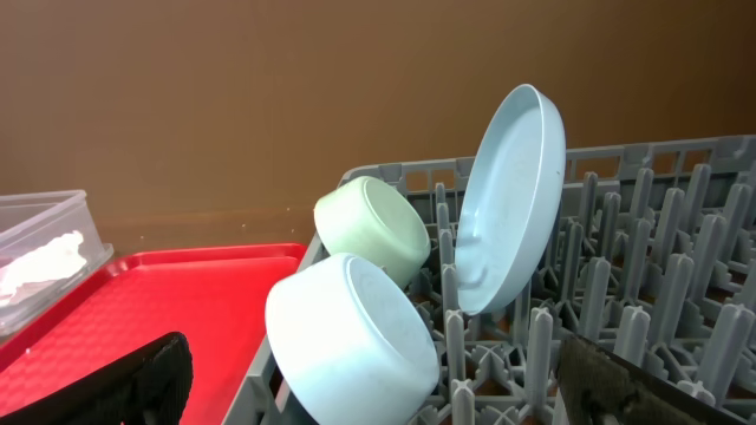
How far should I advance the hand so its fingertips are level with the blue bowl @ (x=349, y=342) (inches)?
2.8
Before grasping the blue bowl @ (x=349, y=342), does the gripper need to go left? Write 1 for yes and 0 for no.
1
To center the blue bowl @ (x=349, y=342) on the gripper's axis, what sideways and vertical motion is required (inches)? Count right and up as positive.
[-0.5, -2.5]
